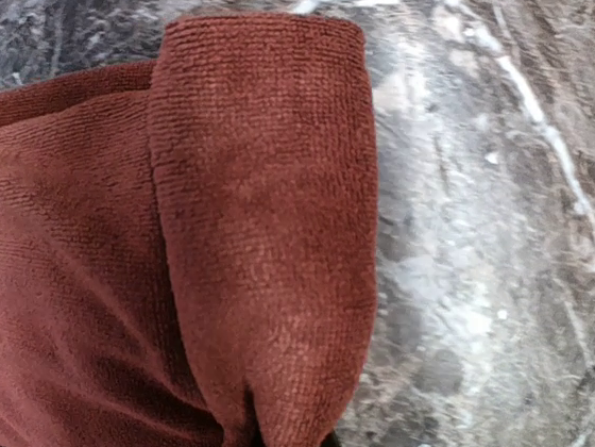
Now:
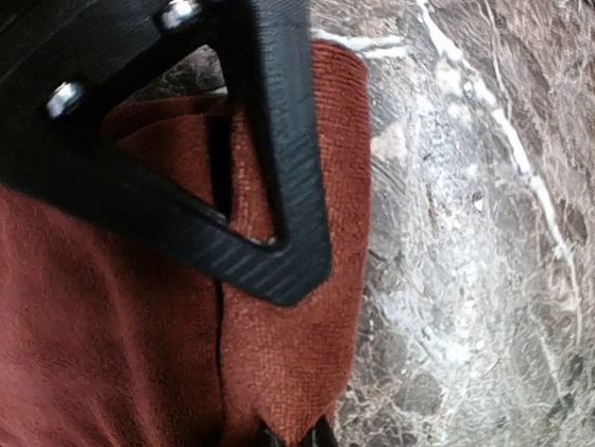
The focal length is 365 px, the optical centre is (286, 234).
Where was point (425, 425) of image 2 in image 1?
[447, 406]
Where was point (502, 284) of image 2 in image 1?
[523, 245]
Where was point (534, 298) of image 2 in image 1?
[559, 259]
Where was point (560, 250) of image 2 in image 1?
[581, 206]
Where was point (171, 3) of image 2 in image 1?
moved
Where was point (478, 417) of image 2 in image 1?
[505, 395]
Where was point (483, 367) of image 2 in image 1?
[508, 339]
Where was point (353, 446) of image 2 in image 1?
[369, 435]
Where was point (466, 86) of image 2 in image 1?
[468, 32]
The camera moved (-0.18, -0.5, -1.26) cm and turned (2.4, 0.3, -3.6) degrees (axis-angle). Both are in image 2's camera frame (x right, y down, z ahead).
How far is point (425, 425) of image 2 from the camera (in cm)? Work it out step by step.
Match in image 1: (447, 406)
Lens distortion: too large to triangulate
Depth: about 10.9 cm
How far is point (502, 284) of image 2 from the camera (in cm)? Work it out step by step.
Match in image 1: (523, 245)
Lens distortion: too large to triangulate
Depth: about 10.8 cm
